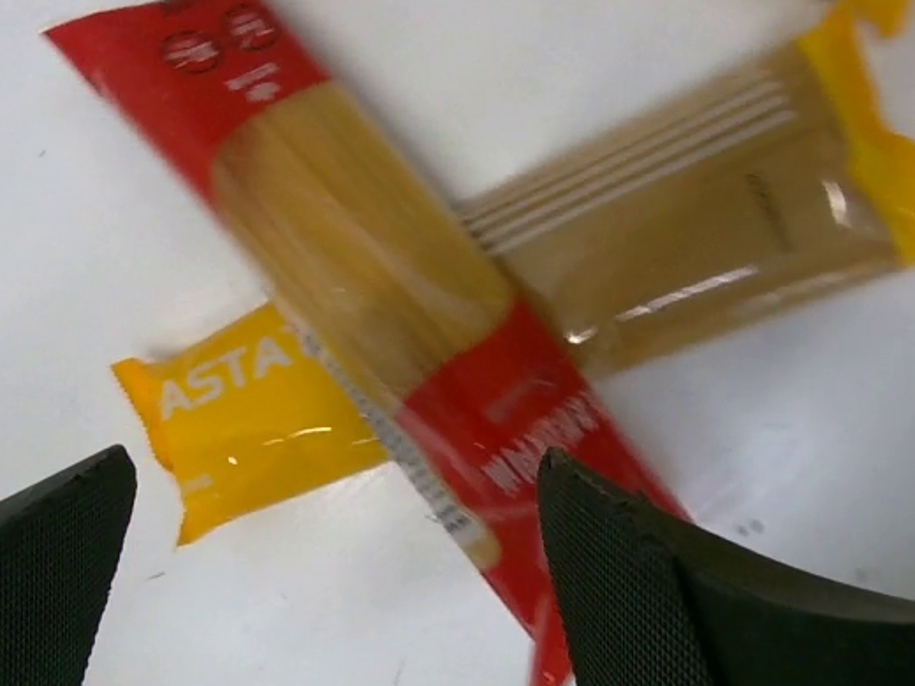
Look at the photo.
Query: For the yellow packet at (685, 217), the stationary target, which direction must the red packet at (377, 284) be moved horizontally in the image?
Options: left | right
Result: right
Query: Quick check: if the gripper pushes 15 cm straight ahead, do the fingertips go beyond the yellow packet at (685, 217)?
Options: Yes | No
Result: Yes
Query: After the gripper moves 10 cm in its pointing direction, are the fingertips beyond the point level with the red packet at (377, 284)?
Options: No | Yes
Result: Yes
